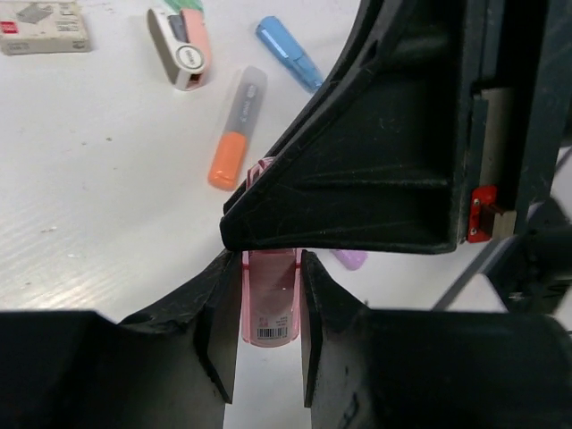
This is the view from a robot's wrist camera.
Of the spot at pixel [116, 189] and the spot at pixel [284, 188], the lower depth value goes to the spot at pixel [284, 188].
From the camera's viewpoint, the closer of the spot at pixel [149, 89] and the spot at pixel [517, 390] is the spot at pixel [517, 390].
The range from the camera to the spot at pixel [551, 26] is eight centimetres.
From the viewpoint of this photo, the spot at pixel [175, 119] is twenty-eight centimetres away.
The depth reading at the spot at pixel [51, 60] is twenty-five centimetres.
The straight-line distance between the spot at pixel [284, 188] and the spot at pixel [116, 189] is eighteen centimetres.
